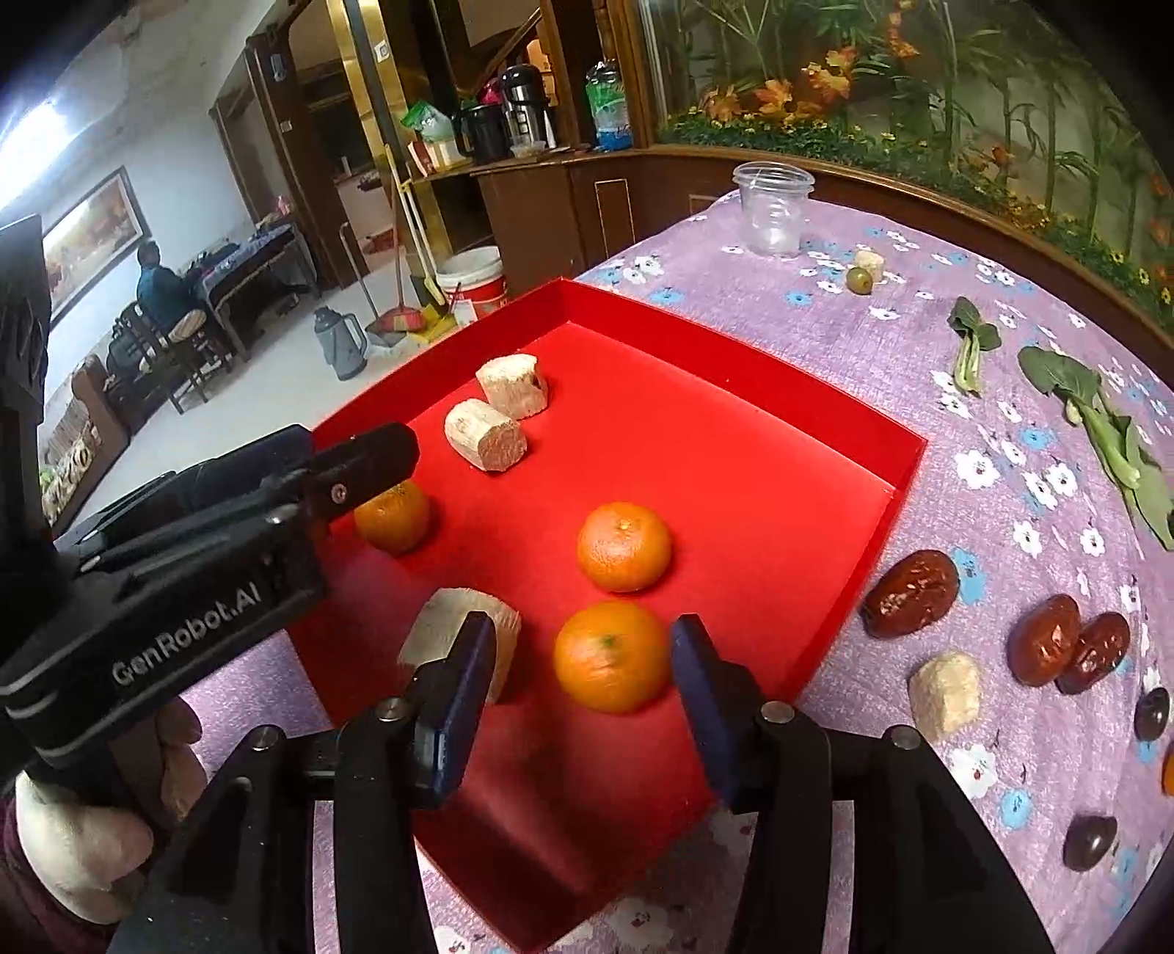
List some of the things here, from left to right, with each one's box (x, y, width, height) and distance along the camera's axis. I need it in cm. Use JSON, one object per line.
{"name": "red tray", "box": [291, 281, 634, 671], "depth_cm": 18.5}
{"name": "gray thermos jug", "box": [314, 307, 54, 73], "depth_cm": 174.9}
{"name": "beige root chunk", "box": [398, 588, 123, 116], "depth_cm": 13.4}
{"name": "white bucket", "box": [437, 246, 70, 81], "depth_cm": 162.9}
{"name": "beige root chunk", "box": [444, 399, 84, 73], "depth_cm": 19.5}
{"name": "black kettle", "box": [454, 104, 57, 60], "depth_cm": 111.4}
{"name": "beige root chunk", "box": [476, 354, 72, 66], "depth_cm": 21.9}
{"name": "clear plastic jar", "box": [733, 161, 81, 97], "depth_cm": 30.4}
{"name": "green round fruit", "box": [845, 266, 28, 30], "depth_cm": 28.5}
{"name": "beige root chunk", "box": [854, 250, 30, 32], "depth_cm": 29.8}
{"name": "red date", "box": [861, 550, 99, 89], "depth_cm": 12.6}

